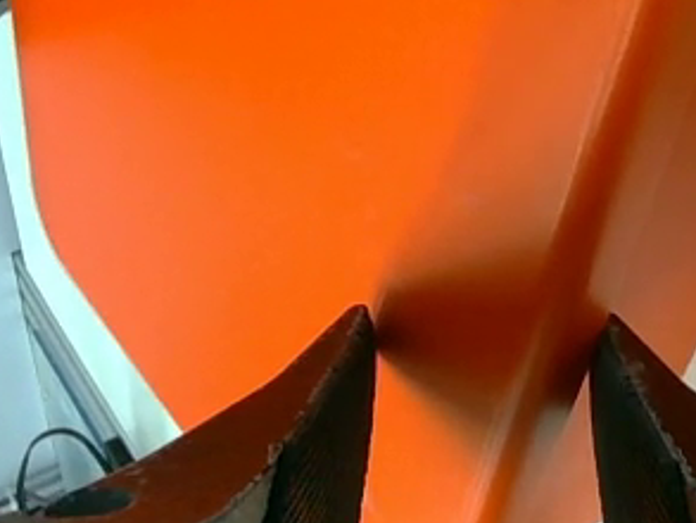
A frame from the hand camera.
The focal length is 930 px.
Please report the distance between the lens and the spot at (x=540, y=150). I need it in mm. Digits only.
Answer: 109
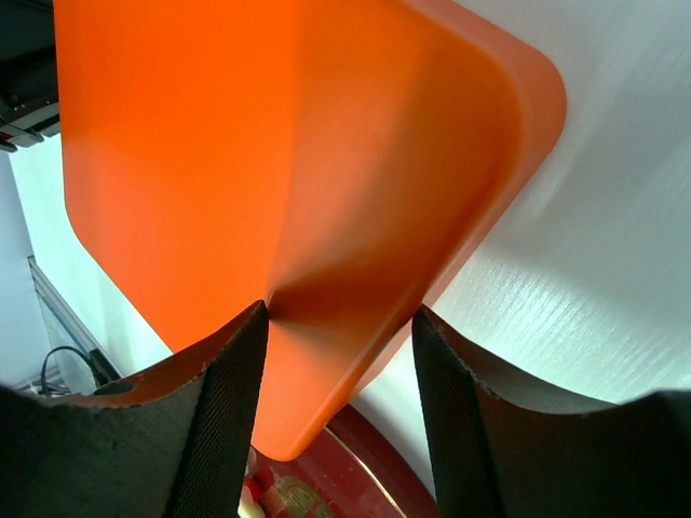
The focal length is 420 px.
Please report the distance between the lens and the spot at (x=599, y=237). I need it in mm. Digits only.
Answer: 136
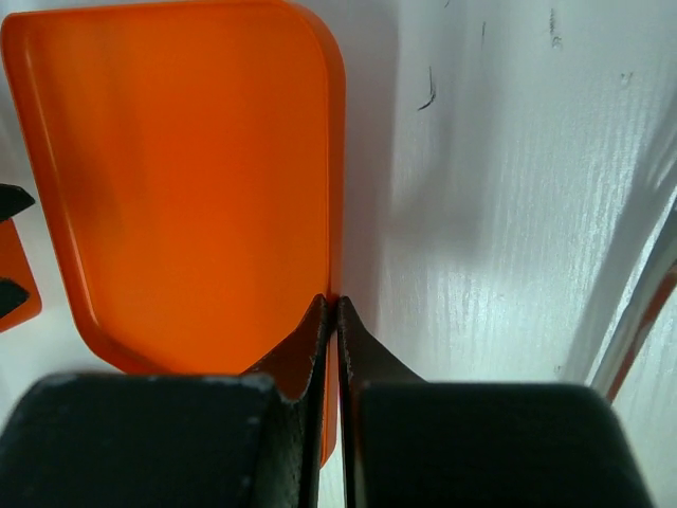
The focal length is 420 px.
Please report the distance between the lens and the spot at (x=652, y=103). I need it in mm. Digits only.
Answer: 124
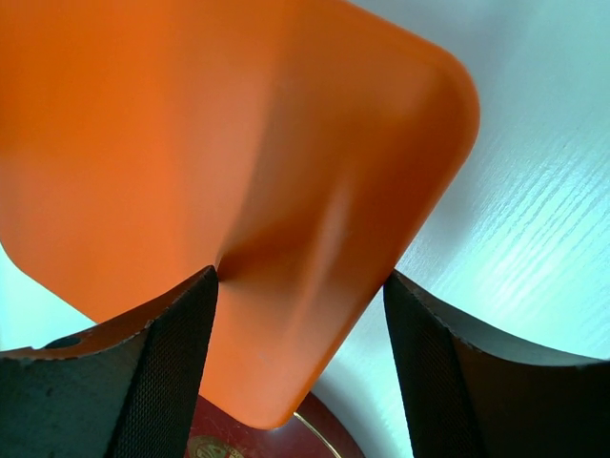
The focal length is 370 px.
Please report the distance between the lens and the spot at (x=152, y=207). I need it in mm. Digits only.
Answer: 153
